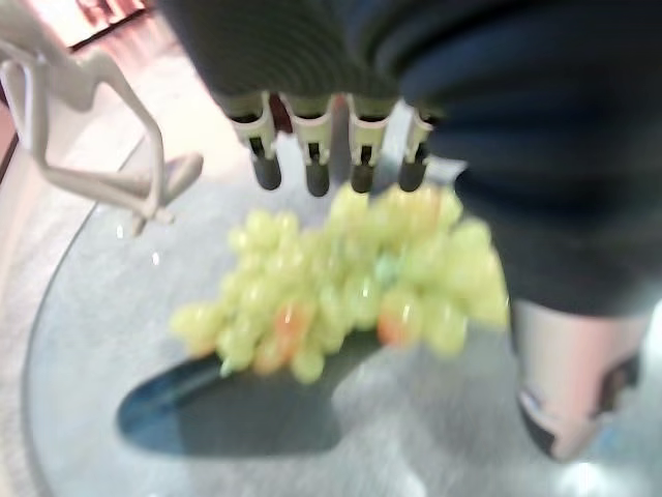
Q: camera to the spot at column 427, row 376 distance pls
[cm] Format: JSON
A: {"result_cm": 19.8}
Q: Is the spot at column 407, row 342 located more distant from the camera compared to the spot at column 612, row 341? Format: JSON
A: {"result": true}
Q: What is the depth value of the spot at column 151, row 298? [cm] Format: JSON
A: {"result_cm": 30.2}
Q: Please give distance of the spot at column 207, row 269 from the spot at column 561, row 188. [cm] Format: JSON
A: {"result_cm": 29.3}
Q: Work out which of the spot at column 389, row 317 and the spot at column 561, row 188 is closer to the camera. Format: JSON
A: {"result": "spot at column 561, row 188"}
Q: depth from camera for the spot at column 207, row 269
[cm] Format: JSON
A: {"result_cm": 29.7}
